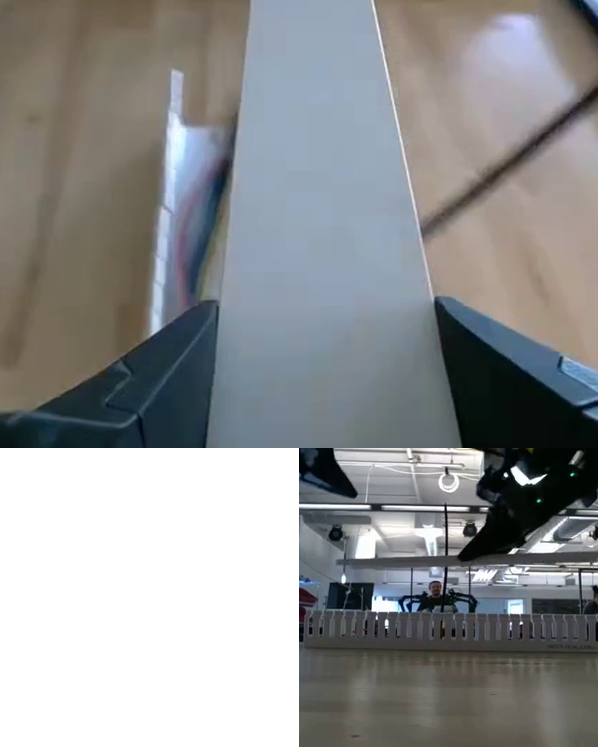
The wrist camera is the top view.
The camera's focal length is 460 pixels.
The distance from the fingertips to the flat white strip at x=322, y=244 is 19 millimeters.
